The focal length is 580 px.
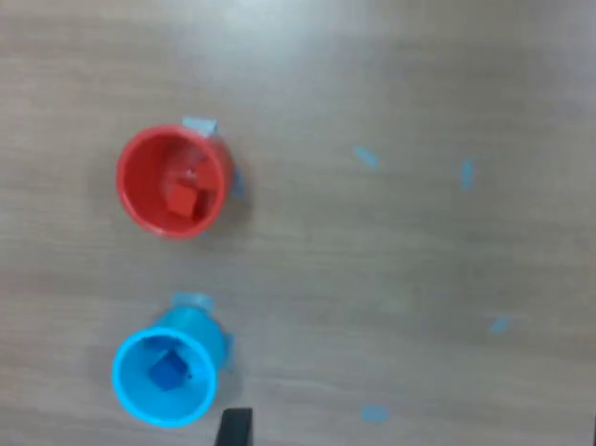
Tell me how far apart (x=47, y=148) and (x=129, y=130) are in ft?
0.28

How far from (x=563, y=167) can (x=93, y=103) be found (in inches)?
17.24

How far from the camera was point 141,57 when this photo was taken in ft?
1.78

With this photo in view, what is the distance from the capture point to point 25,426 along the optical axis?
2.174 ft

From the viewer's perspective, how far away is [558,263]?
1.807 ft

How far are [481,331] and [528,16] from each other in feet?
0.96

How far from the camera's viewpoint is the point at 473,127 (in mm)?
527

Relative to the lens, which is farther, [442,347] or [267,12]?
[442,347]

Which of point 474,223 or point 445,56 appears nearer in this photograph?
point 445,56

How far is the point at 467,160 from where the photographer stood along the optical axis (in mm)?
535

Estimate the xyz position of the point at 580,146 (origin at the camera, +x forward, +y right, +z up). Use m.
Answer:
(0.522, 0.249, 0.068)

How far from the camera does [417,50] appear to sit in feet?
1.69

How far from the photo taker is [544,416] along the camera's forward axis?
593 mm

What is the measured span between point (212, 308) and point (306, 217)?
13.9cm

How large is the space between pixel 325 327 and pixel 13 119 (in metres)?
0.37

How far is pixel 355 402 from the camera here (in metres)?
0.61

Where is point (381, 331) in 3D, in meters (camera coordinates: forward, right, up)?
(0.588, 0.084, -0.110)

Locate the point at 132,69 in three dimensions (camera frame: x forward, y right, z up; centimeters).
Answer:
(54.7, -15.4, 14.3)

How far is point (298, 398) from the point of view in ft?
2.03

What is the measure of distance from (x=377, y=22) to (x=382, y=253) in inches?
8.36

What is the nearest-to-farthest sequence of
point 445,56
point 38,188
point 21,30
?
point 445,56, point 21,30, point 38,188

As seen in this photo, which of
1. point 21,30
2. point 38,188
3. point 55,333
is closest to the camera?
point 21,30

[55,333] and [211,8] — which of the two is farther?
[55,333]
